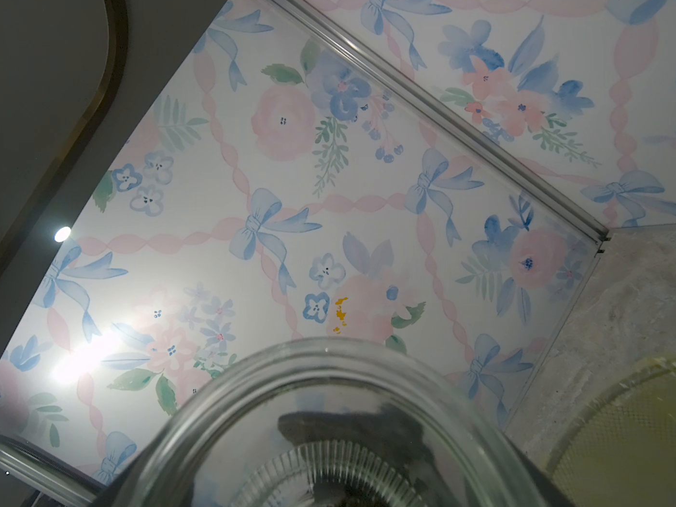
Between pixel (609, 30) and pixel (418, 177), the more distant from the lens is pixel (418, 177).
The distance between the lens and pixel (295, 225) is 667 mm.
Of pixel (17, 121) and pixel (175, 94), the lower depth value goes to pixel (175, 94).
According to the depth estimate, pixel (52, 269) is 600 mm from the camera.
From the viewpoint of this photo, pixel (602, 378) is 552 mm away.
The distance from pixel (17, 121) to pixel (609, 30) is 2031 mm.
